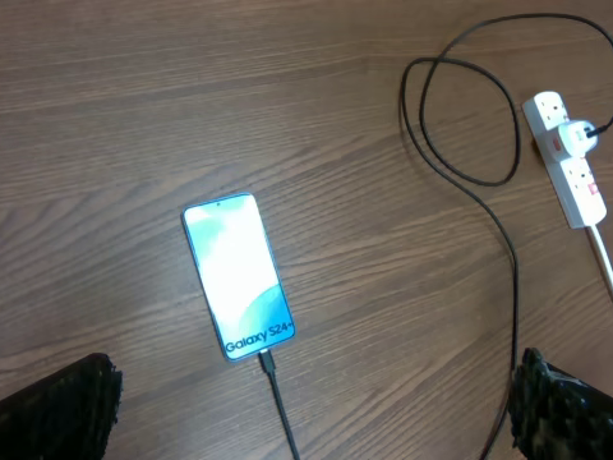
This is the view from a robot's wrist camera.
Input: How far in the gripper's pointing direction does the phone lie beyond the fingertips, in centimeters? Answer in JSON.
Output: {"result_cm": 29.8}
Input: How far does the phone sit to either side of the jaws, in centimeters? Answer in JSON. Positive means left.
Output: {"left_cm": 9.1}
